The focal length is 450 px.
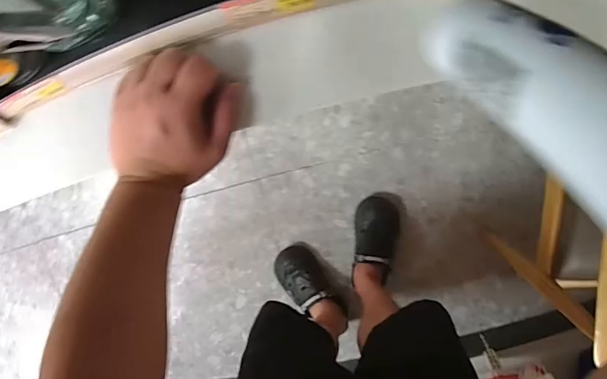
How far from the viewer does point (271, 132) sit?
46.24 inches

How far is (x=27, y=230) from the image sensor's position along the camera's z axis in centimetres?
127.0

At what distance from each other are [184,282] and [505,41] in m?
1.232

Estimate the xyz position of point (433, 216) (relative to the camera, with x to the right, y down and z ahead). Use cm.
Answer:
(35.9, 7.1, 120.3)

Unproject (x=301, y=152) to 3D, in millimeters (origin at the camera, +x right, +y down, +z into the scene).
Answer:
(-6, -96, 1163)

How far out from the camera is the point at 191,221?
1239mm

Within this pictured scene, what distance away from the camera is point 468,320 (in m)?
1.258

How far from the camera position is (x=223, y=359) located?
136.1 centimetres

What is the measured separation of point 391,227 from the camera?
1.165 m

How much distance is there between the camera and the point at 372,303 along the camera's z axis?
1047 millimetres

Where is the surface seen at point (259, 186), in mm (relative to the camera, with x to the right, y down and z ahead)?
(-118, -7, 1209)

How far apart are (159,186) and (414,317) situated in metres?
0.679

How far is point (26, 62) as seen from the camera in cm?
33.1

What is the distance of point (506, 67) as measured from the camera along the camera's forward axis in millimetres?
189
